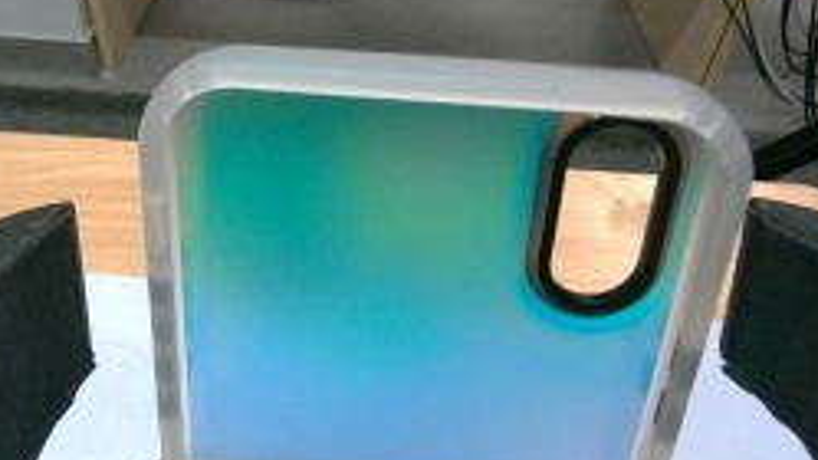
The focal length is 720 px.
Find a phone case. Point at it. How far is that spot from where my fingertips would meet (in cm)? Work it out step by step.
Where the fingertips would meet: at (399, 228), depth ≈ 11.2 cm
Phone case: at (422, 336), depth ≈ 10.2 cm
Ahead = object depth − fingertip depth = 10.2 − 11.2 = -1.0 cm
Right of the fingertips ≈ 0.3 cm
Down from the fingertips ≈ 1.5 cm
Total distance = √(ahead² + right² + down²) = √((-1.0)² + 0.3² + 1.5²) = 1.8 cm
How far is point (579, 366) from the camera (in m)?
0.103
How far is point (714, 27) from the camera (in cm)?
134.5
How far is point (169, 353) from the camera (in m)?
0.103
